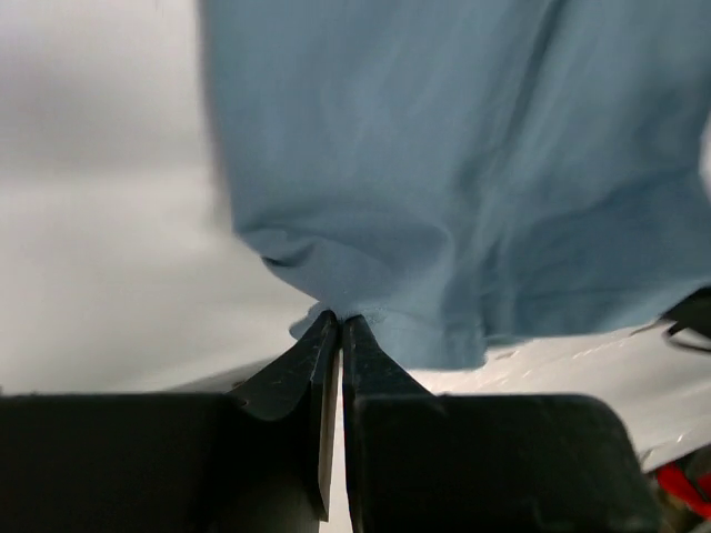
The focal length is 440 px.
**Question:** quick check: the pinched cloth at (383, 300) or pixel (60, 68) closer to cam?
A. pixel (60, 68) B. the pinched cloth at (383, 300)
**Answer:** A.

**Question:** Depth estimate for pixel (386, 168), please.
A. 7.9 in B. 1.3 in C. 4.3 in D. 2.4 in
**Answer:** A.

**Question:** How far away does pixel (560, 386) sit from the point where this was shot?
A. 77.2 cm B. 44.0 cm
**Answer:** B.

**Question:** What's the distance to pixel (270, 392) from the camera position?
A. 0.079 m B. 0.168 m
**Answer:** A.

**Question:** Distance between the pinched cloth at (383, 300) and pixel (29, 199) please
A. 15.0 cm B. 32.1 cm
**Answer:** A.

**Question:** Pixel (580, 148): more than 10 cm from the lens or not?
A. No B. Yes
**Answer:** B.

